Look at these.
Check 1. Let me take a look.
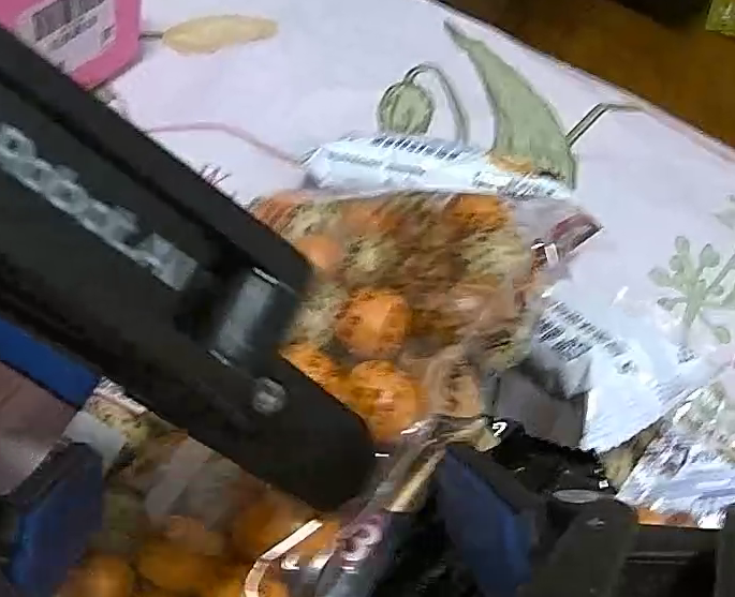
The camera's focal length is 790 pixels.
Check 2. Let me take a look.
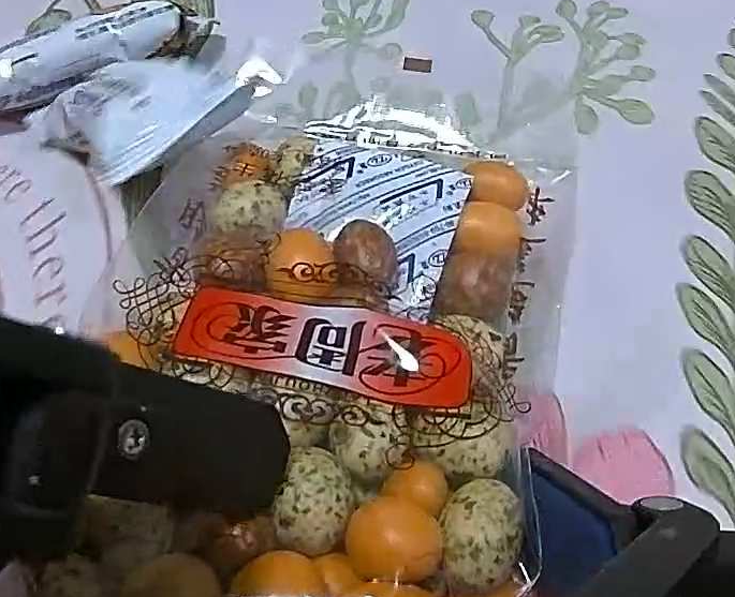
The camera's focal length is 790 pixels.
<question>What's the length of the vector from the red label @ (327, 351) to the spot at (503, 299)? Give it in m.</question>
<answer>0.036 m</answer>
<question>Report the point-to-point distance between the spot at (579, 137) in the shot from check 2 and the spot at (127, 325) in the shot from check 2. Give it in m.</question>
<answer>0.150 m</answer>
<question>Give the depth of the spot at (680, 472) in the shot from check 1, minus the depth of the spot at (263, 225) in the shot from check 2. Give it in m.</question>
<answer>0.048 m</answer>
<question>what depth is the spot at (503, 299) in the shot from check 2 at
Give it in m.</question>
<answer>0.152 m</answer>
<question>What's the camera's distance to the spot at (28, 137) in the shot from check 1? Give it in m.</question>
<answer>0.069 m</answer>
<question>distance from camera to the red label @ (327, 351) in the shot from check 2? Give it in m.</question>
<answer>0.141 m</answer>
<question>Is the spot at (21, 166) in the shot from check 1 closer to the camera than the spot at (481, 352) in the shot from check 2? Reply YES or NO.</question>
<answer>YES</answer>
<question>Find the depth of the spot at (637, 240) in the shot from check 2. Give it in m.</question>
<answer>0.204 m</answer>
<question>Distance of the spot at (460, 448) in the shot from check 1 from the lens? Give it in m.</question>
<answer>0.140 m</answer>
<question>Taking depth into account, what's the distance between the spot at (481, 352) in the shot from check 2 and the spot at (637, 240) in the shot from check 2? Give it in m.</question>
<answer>0.084 m</answer>
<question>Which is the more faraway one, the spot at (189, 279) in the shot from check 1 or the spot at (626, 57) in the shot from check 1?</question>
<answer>the spot at (626, 57) in the shot from check 1</answer>
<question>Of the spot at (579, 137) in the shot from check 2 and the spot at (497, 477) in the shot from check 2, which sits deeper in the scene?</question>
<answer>the spot at (579, 137) in the shot from check 2</answer>
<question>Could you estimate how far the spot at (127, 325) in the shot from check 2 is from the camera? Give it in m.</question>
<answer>0.144 m</answer>
